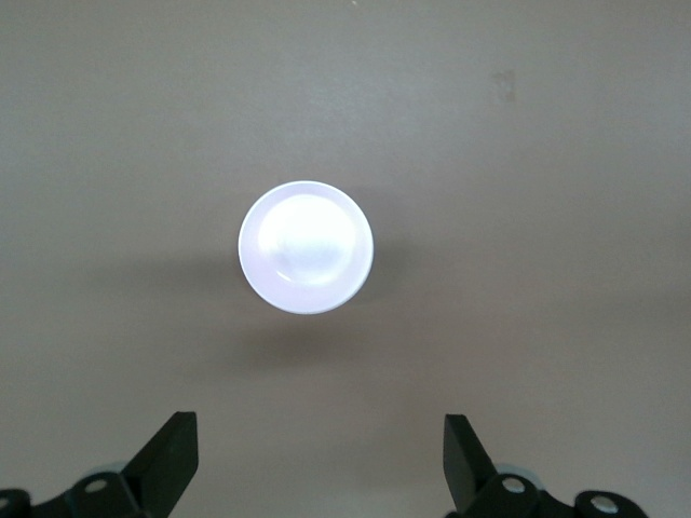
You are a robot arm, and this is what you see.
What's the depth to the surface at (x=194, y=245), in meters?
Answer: about 0.403m
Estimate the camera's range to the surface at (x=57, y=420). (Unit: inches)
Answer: about 16.9in
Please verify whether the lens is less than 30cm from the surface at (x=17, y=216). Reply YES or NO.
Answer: NO
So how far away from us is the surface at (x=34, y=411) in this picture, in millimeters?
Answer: about 424mm
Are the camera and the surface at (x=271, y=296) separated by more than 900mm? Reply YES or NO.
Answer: NO
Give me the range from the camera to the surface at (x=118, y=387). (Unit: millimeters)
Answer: about 427mm
